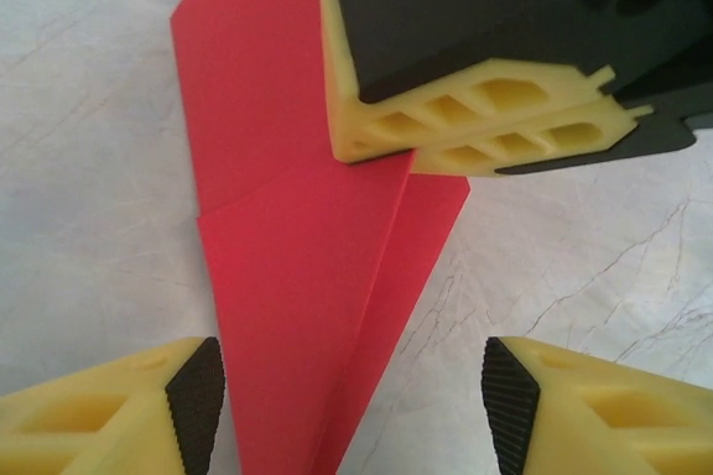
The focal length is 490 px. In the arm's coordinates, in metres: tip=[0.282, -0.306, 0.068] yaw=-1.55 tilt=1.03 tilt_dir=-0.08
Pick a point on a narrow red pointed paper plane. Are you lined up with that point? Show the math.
Narrow red pointed paper plane: at (306, 290)
Spot straight below the gripper: (335, 388)
Gap right in the image ≈ -0.008 m
Gap up in the image ≈ 0.021 m
Image right, in the arm's axes = (cos(yaw), sin(yaw)) = (cos(-1.55), sin(-1.55)) = (0.021, -1.000)
Image up, in the arm's axes = (-sin(yaw), cos(yaw)) = (1.000, 0.021)
Move = gap right × image right + gap up × image up = -0.008 × (0.021, -1.000) + 0.021 × (1.000, 0.021) = (0.021, 0.008) m
New position = tip + move = (0.282, -0.306) + (0.021, 0.008) = (0.303, -0.298) m
Distance to move = √(0.021² + 0.008²) = 0.022 m
Lined up (within 0.02 m)? 0.022 ≥ 0.02, so no
